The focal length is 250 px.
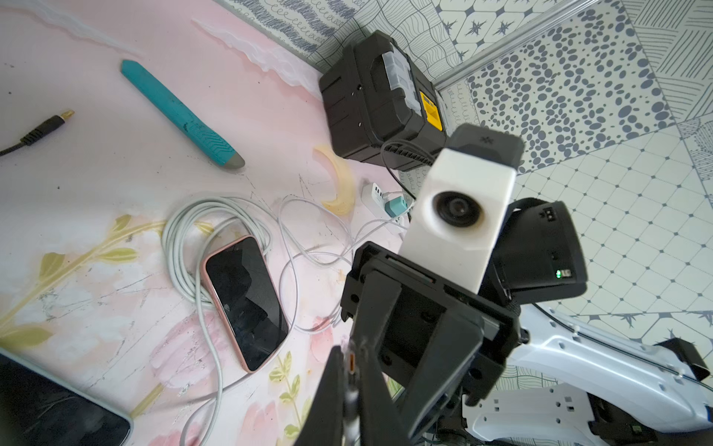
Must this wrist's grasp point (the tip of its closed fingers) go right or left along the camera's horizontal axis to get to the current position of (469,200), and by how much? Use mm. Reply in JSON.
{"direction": "right", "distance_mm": 47}

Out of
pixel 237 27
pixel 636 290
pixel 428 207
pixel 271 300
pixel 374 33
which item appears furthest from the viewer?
pixel 636 290

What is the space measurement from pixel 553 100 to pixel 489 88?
0.165 metres

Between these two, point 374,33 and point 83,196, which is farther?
point 374,33

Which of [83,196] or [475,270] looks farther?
[83,196]

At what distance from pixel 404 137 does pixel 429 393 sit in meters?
0.494

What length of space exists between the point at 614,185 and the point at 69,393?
92.1 centimetres

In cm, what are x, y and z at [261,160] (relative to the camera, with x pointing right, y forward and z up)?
(-14.7, 40.8, 8.6)

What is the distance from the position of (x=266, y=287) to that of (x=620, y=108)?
0.820 meters

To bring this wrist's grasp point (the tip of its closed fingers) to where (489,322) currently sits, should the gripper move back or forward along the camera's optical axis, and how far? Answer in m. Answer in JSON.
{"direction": "forward", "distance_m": 0.043}

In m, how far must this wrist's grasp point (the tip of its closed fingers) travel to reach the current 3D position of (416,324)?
0.062

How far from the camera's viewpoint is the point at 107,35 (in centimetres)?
28.1

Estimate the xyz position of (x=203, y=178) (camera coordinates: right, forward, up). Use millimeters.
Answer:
(-194, 327, 46)

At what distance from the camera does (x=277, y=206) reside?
40.8cm

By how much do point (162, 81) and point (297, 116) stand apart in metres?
0.229

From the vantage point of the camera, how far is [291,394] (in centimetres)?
34.9

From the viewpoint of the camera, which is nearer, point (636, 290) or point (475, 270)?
point (475, 270)

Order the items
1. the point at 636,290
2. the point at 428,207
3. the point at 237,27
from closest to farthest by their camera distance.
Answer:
the point at 428,207, the point at 237,27, the point at 636,290

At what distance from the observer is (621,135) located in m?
0.563

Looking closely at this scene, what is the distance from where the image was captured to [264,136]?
0.425 meters

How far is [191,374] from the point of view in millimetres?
267

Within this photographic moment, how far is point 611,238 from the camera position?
22.60 inches

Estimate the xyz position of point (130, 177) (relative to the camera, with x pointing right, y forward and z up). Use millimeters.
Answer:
(-236, 267, 39)

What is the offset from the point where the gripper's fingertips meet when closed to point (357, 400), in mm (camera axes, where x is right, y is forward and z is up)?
(1, -24, 2)

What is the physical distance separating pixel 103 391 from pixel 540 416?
52.3 centimetres

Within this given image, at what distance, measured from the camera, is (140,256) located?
257 mm

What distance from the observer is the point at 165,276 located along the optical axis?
0.887 ft
